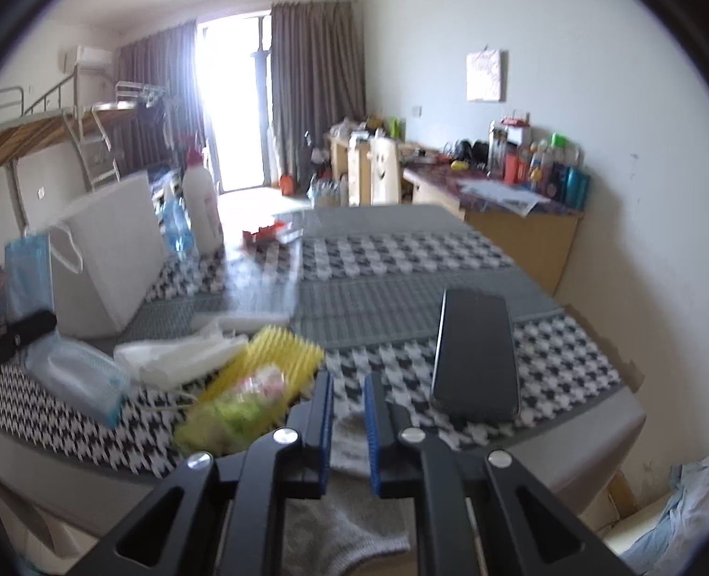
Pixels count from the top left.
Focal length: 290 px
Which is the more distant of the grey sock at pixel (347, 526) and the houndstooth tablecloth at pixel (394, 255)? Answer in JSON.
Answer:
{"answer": "houndstooth tablecloth"}
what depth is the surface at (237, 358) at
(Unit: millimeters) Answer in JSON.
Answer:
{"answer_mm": 216}
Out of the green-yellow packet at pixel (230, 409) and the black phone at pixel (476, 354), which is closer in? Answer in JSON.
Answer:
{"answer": "green-yellow packet"}
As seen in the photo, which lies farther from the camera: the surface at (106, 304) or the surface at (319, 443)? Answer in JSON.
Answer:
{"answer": "surface at (106, 304)"}
